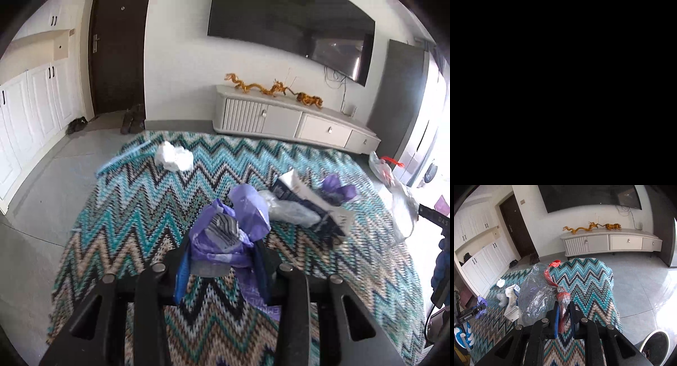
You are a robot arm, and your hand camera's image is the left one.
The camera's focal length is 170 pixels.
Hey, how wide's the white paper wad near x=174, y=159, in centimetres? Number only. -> 6.2
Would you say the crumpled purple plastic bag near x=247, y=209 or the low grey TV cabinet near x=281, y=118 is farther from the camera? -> low grey TV cabinet
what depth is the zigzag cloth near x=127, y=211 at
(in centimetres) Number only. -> 19.7
